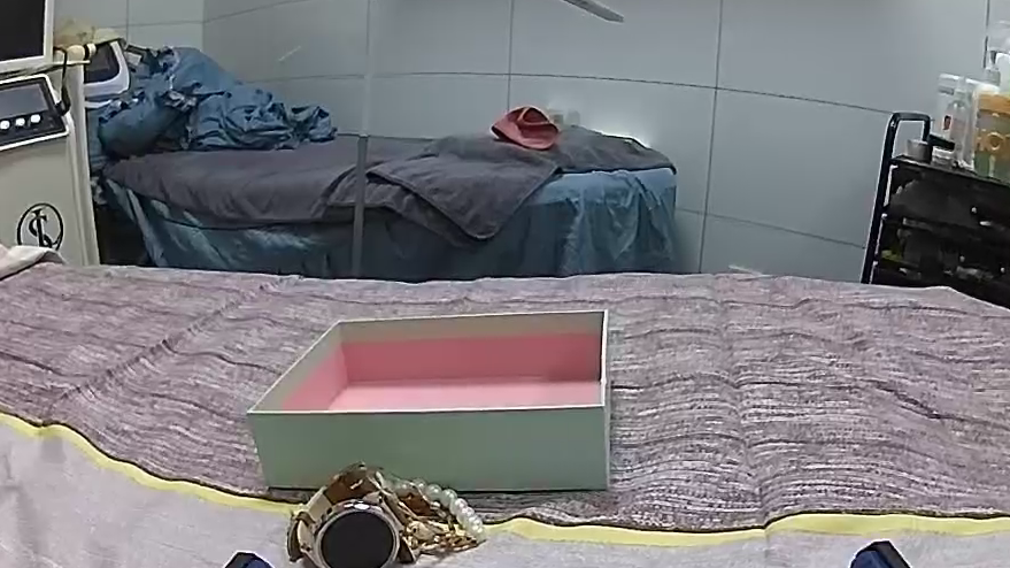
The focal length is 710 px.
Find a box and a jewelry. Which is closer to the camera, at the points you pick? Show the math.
Box: pixel (519, 373), depth ≈ 50.1 cm
Jewelry: pixel (367, 523), depth ≈ 30.2 cm
Depths: 30.2 < 50.1
Answer: jewelry
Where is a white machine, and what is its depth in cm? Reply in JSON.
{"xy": [8, 155], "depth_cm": 116.7}
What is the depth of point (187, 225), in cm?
154.6
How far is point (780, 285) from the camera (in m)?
0.658
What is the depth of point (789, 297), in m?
0.625
